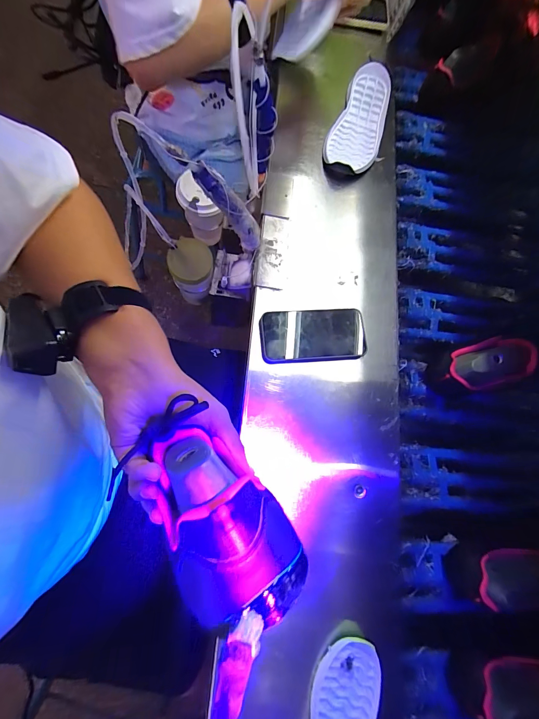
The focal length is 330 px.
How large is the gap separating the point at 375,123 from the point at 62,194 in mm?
643

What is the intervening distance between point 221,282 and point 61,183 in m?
0.31

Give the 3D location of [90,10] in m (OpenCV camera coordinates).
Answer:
(-0.354, -0.692, 0.645)

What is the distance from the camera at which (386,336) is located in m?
0.54

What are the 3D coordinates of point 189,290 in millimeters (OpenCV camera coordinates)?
(-147, -126, 594)

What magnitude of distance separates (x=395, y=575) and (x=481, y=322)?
469 millimetres

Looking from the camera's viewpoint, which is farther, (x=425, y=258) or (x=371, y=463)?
(x=425, y=258)

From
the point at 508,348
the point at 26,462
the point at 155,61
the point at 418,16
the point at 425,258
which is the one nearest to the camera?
the point at 26,462

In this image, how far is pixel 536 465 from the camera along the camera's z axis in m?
0.57

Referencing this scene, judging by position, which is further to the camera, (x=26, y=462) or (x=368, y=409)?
(x=368, y=409)

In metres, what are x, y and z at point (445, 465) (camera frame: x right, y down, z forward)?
(0.293, 0.177, 0.543)

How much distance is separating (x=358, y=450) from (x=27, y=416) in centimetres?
42.2

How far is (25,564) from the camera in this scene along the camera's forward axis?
0.994 ft

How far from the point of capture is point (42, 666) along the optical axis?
470 mm

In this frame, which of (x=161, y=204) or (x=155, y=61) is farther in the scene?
(x=161, y=204)

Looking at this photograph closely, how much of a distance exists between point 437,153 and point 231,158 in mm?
467

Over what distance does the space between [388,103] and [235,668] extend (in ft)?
2.91

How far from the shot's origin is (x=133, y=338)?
0.887 ft

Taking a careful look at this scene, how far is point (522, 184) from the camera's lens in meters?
0.77

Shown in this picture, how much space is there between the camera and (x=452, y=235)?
665mm

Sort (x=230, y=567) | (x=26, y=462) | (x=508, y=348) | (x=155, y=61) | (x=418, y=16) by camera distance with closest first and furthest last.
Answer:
(x=230, y=567) → (x=26, y=462) → (x=155, y=61) → (x=508, y=348) → (x=418, y=16)

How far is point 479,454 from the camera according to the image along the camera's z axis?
1.827ft

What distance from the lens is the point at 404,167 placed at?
2.287 feet
